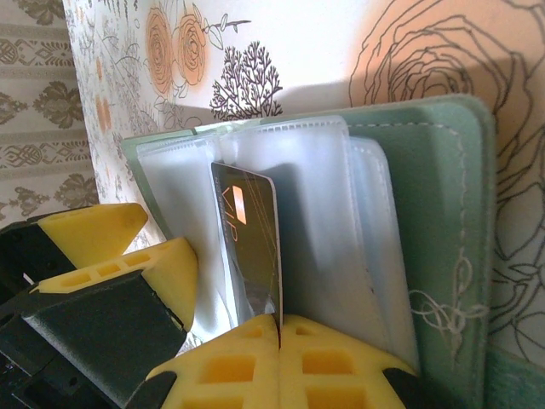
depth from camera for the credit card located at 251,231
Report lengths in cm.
Relative to the camera, the credit card located at 251,231 sits at a depth of 10.2 cm.
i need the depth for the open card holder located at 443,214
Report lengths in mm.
Looking through the camera, the open card holder located at 443,214 is about 57 mm away.
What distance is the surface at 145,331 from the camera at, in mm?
The range from the camera to the surface at 145,331 is 126 mm.
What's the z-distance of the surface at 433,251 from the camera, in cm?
The estimated depth of the surface at 433,251 from the camera is 6.0 cm.
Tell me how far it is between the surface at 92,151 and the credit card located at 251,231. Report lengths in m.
The real-world distance between the surface at 92,151 and the credit card located at 251,231 is approximately 0.435 m.
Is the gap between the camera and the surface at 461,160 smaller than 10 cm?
yes
